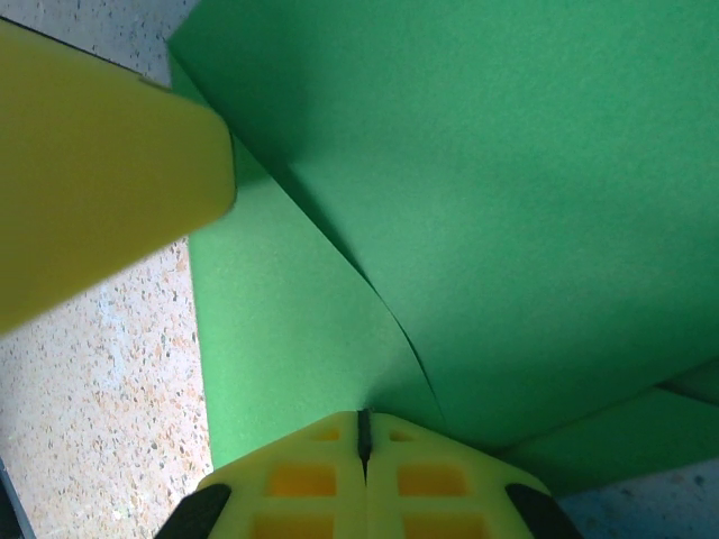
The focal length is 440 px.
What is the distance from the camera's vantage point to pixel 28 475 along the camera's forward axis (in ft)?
0.885

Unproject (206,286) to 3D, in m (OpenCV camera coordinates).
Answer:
(-0.045, 0.004, 0.127)

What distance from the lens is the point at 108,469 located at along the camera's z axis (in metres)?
0.191

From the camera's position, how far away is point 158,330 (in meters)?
0.158

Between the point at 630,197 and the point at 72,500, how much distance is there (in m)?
0.275

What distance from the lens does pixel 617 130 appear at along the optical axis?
61 millimetres

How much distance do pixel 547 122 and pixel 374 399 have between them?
6.0 cm

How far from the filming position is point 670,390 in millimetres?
61

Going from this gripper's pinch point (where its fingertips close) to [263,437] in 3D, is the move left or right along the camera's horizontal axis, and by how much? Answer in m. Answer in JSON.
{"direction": "left", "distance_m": 0.027}

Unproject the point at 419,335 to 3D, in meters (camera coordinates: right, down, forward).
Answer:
(0.011, 0.012, 0.083)

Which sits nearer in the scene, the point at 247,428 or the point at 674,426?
the point at 674,426

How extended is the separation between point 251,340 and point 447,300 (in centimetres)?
5.6

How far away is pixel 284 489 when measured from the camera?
7.1 centimetres

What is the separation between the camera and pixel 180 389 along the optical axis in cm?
14.9

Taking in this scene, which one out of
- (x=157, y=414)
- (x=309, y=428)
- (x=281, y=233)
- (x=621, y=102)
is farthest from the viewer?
(x=157, y=414)

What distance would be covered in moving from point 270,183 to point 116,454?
0.497 feet

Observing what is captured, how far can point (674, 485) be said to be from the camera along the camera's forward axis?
0.202 ft

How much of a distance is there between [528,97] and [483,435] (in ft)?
0.188

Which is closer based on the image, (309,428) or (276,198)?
(309,428)

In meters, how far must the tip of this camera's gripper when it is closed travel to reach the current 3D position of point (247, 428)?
0.040

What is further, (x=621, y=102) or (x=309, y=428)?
(x=309, y=428)

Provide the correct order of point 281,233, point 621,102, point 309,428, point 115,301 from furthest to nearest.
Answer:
point 115,301, point 281,233, point 309,428, point 621,102

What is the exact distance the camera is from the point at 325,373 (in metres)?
0.098

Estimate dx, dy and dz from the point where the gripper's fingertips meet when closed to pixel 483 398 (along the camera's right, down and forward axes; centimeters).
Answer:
(2.0, -1.3, -1.6)

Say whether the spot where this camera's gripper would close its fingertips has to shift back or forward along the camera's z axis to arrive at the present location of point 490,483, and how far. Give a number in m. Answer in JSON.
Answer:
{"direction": "back", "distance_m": 0.030}

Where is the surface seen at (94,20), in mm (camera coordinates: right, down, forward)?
(-116, -110, 190)
